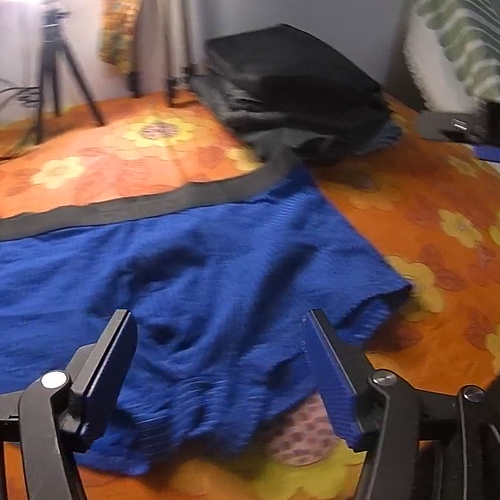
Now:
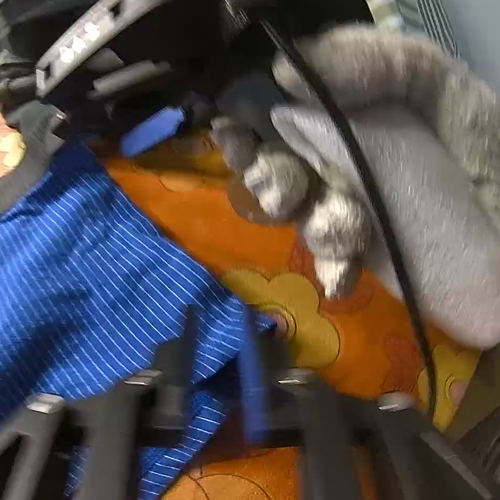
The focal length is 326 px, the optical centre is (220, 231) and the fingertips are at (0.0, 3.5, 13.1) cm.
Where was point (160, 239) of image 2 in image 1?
[352, 231]
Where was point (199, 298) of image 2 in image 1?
[377, 261]
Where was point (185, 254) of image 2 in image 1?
[366, 241]
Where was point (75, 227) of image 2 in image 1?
[306, 214]
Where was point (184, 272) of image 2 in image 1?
[367, 249]
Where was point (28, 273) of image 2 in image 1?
[280, 233]
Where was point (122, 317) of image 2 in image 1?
[340, 260]
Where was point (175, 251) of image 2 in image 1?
[361, 238]
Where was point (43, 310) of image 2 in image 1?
[293, 250]
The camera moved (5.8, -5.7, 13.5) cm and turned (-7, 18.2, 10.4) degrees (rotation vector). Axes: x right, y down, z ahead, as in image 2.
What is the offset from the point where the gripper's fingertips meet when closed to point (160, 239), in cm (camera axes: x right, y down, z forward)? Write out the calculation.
In image 1: (352, 231)
Lens distortion: too large to triangulate
Estimated depth ≈ 17.6 cm
Right of the camera = (x − centre x) × depth ÷ focal length = (160 − 220) × 17.6 ÷ 326 = -3.2 cm
Down from the camera = (y − centre y) × depth ÷ focal length = (239 − 231) × 17.6 ÷ 326 = 0.4 cm
Offset = (right, down, depth) − fingertips = (-3.2, 0.4, 17.6) − (0.0, 3.5, 13.1) = (-3.2, -3.1, 4.5) cm
If I closed now, would that point be between the fingertips? no
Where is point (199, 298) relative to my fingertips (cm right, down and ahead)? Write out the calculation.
In image 1: (377, 261)
Lens distortion: noticeable, but triangulation still works here
With the camera's turn undone = (377, 261) rotated by (7, -18.2, -10.4) degrees = (263, 203)
Disparity in y = 203 − 298 = -95 px
Pixels from centre = 203 − 231 = -28 px
Depth = (focal length × move down − pixels from centre × move ahead) ÷ disparity = (326 × (-5.7) − (-28) × 13.5) ÷ (-95) = (-1858.2 − (-378)) ÷ (-95) = -1480.2 ÷ (-95) = 15.6 cm
Right of the camera = (x − centre x) × depth ÷ focal length = (199 − 220) × 15.6 ÷ 326 = -1.0 cm
Down from the camera = (y − centre y) × depth ÷ focal length = (298 − 231) × 15.6 ÷ 326 = 3.2 cm
Offset = (right, down, depth) − fingertips = (-1.0, 3.2, 15.6) − (0.0, 3.5, 13.1) = (-1.0, -0.3, 2.5) cm
If I closed now, would that point be between the fingertips? no
